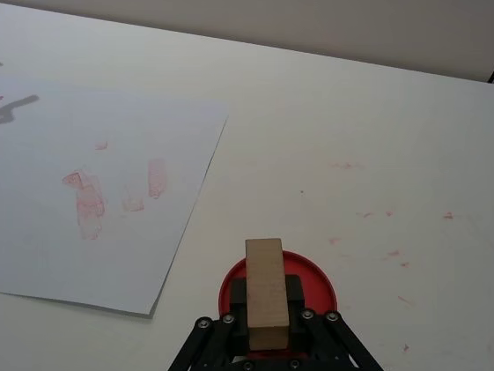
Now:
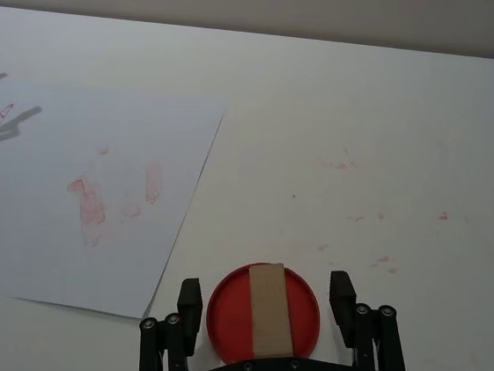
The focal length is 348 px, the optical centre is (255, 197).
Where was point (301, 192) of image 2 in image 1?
[308, 190]
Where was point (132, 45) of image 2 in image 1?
[131, 48]
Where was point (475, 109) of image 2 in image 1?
[467, 121]
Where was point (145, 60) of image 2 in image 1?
[144, 62]
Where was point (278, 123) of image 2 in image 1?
[281, 126]
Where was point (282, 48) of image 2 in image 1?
[281, 59]
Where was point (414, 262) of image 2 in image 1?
[425, 258]
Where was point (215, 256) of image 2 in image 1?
[224, 251]
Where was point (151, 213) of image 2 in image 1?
[154, 207]
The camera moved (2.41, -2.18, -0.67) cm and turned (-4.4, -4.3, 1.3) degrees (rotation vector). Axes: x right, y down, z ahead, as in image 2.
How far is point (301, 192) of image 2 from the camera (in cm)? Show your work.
In image 1: (308, 190)
Lens distortion: small
With the camera's turn undone = (308, 190) rotated by (4.4, 4.3, -1.3) degrees = (335, 161)
Shift in x = 335 - 301 = 34 px
Pixels from centre = 335 - 255 = 80 px
Depth = (focal length × move right - pixels from centre × move ahead) / shift = (348 × 2.41 - 80 × (-0.67)) / 34 = (838.68 - (-53.6)) / 34 = 892.28 / 34 = 26.2 cm
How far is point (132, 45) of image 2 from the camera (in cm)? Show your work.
In image 1: (131, 48)
Lens distortion: small
With the camera's turn undone = (131, 48) rotated by (4.4, 4.3, -1.3) degrees = (152, 22)
Shift in y = 22 - 45 = -23 px
Pixels from centre = 22 - 197 = -175 px
Depth = (focal length × move down - pixels from centre × move ahead) / shift = (348 × (-2.18) - (-175) × (-0.67)) / (-23) = (-758.64 - 117.25) / (-23) = -875.89 / (-23) = 38.1 cm
